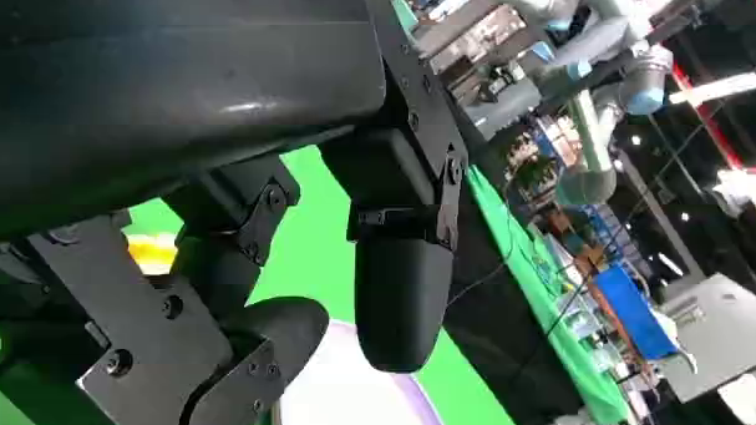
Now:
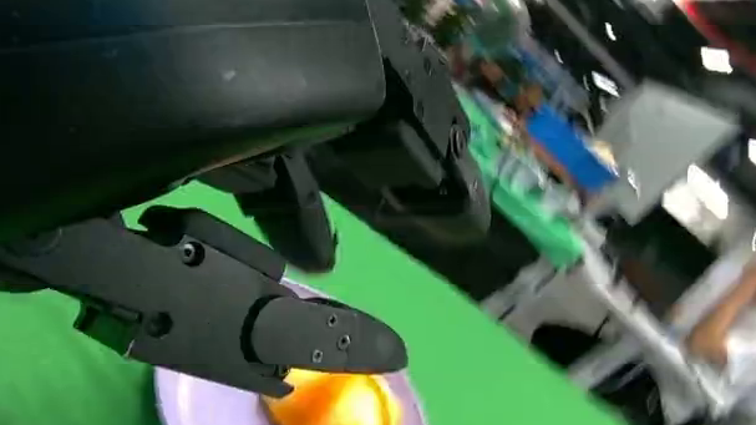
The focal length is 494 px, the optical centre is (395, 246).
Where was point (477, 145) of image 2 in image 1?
[544, 281]
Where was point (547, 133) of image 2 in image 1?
[614, 290]
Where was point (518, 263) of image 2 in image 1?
[560, 407]
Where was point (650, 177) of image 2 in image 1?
[710, 361]
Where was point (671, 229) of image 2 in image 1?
[724, 421]
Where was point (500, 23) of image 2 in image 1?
[587, 180]
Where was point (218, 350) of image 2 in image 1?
moved
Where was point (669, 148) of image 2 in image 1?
[733, 338]
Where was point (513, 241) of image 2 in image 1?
[562, 384]
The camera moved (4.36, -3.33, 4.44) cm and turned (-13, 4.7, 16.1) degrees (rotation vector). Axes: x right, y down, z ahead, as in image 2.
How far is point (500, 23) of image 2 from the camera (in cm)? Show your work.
Match in image 1: (587, 180)
Lens distortion: small
With the camera's turn undone = (587, 180) rotated by (13, -4.7, -16.1) degrees = (511, 16)
Disparity in x = 511 - 500 = 11 px
Pixels from centre = 511 - 395 = 116 px
Depth = (focal length × move right - pixels from centre × move ahead) / disparity = (494 × 4.36 - 116 × 4.44) / 11 = (2153.84 - 515.04) / 11 = 1638.8 / 11 = 149.0 cm
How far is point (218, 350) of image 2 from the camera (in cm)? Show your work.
Match in image 1: it moved, so can't triangulate
Depth ≈ 10.3 cm
